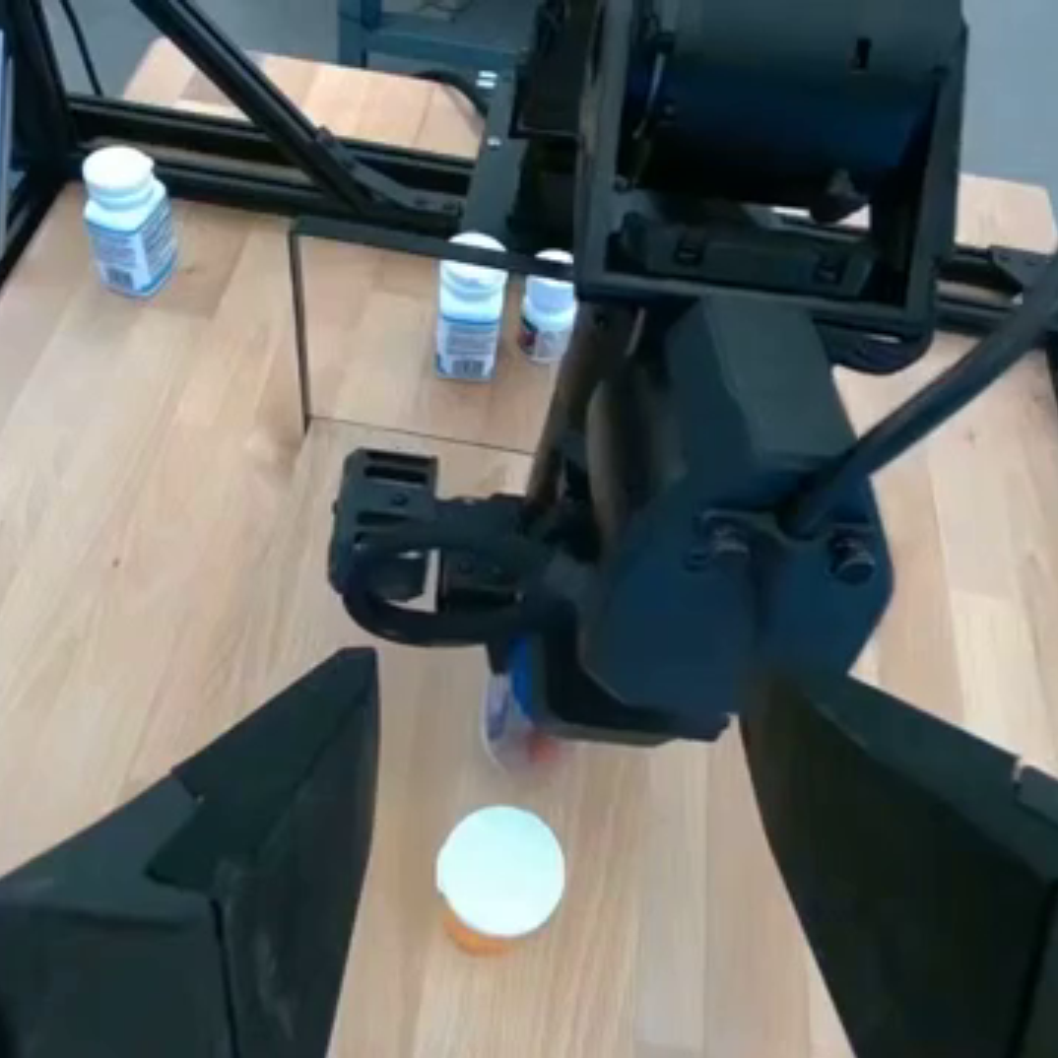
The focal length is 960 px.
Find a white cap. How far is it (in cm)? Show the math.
Location: (500, 855)
Opposite edges: (500, 808), (500, 935)
Apparent size = 935 - 808 = 127 px
Real size: about 4.4 cm
Depth = focal length * real size / apparent size = 960 * 4.4 / 127 = 33.3 cm
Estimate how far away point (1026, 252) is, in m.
0.694
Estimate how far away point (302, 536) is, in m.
0.535
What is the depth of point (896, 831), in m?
0.075
